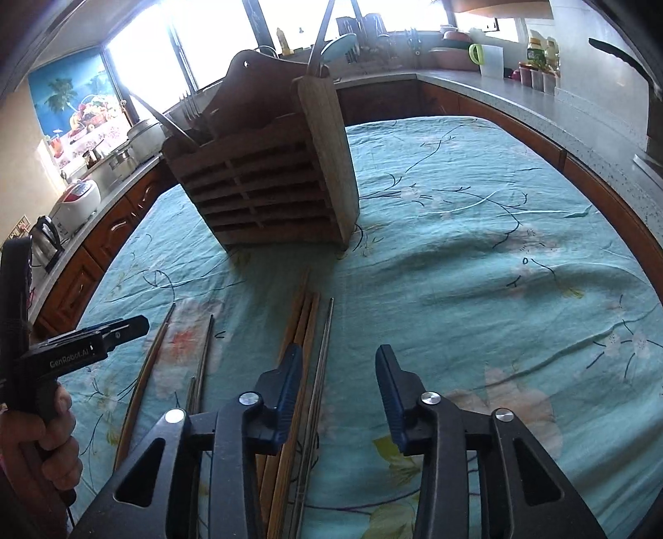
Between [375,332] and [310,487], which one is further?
[375,332]

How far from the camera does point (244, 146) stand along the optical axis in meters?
0.153

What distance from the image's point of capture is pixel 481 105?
415 millimetres

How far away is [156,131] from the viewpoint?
1.205 metres

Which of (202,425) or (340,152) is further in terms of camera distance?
(340,152)

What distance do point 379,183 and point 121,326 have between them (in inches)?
11.46

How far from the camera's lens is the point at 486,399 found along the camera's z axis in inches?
4.28

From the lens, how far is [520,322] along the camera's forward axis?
0.422 feet

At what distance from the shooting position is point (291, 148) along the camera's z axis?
0.484ft

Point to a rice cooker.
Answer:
(79, 203)

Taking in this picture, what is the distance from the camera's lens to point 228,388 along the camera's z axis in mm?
150

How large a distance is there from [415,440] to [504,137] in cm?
45.8

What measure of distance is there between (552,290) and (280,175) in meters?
0.212

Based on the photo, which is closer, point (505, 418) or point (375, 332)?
point (505, 418)

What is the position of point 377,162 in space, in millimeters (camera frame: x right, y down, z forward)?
(53, -158, 303)

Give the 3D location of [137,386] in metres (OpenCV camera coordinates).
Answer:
(-0.176, 0.090, 0.161)

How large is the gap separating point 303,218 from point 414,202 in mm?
108

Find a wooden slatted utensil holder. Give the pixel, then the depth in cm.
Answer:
(269,178), 17.2 cm

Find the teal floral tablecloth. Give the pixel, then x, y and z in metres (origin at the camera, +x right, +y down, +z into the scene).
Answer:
(477, 249), at (0.107, -0.027, 0.173)

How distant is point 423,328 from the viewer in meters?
0.147
